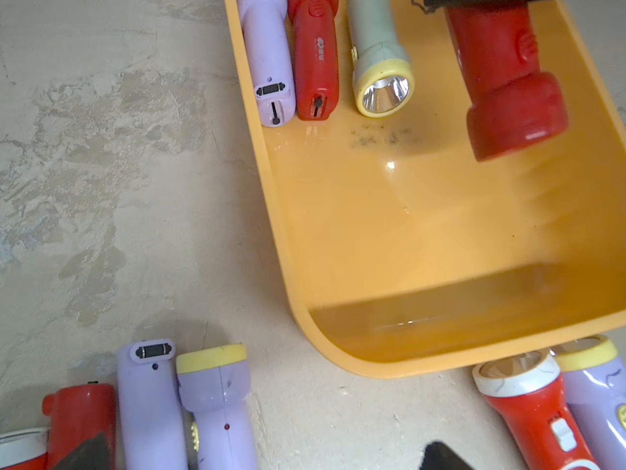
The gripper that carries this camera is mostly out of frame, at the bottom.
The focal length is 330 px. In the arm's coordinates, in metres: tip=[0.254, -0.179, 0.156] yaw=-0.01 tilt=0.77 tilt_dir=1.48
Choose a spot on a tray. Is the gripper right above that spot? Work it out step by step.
Tray: pixel (389, 165)
Going straight down, the gripper lands at: (254, 416)
Offset right in the image ≈ 0.113 m
Offset up in the image ≈ 0.187 m
Image right, in the arm's axes = (cos(yaw), sin(yaw)) = (cos(-0.01), sin(-0.01)) = (1.000, -0.010)
Image up, in the arm's axes = (-sin(yaw), cos(yaw)) = (0.010, 1.000)
Move = offset right × image right + offset up × image up = 0.113 × (1.000, -0.010) + 0.187 × (0.010, 1.000) = (0.115, 0.186) m
Target = tip + move = (0.254, -0.179) + (0.115, 0.186) = (0.369, 0.007) m
Length of the move = √(0.115² + 0.186²) = 0.219 m
Lined up (within 0.02 m)? 0.219 ≥ 0.02, so no
